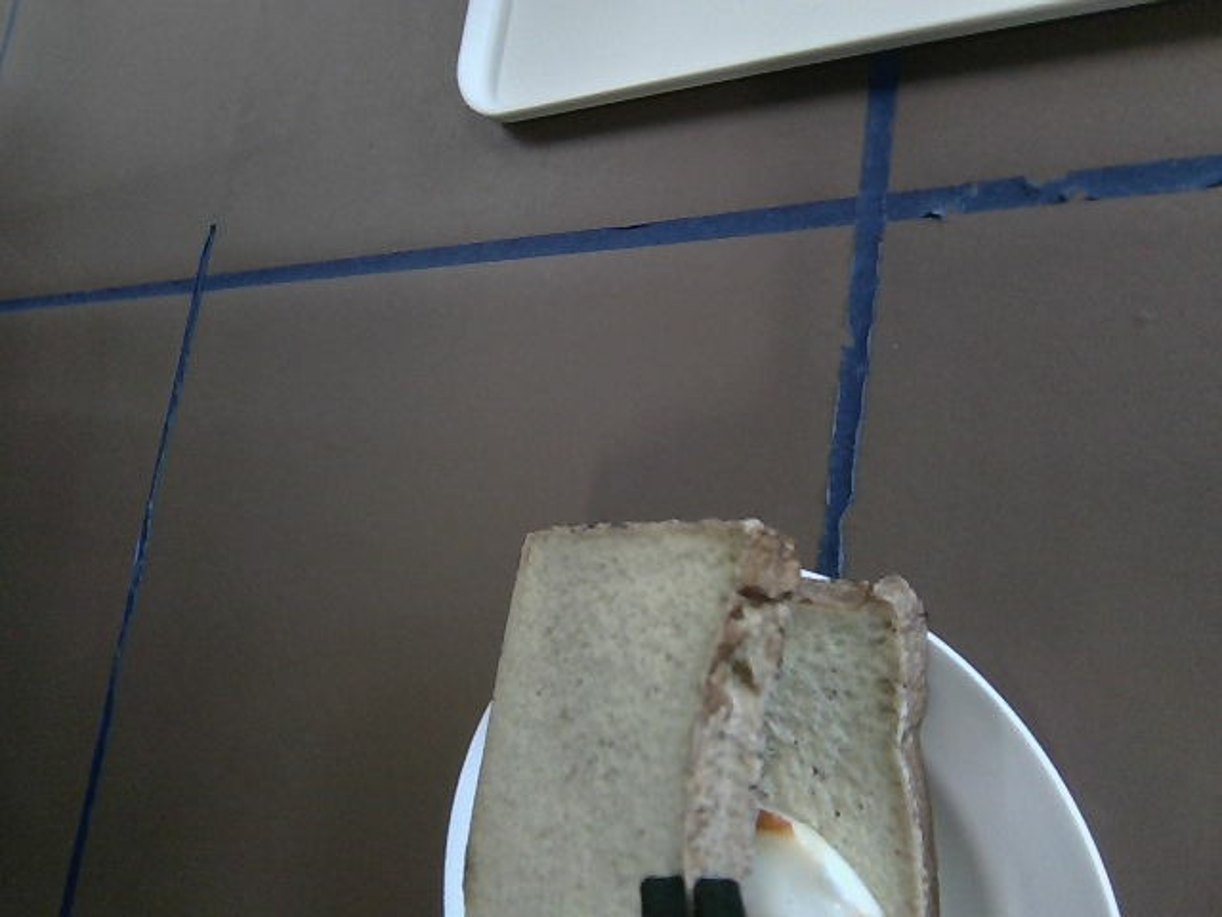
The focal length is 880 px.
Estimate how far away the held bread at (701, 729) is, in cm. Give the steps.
Physical size ≈ 5.9 cm
Endpoints: (701, 520), (701, 877)
Apparent size = 877 - 520 = 357 px
Distance from the camera = focal length * physical size / apparent size = 880 * 5.9 / 357 = 14.5 cm
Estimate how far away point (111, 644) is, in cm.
49.6
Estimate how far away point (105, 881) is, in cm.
45.6
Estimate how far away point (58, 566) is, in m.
0.547
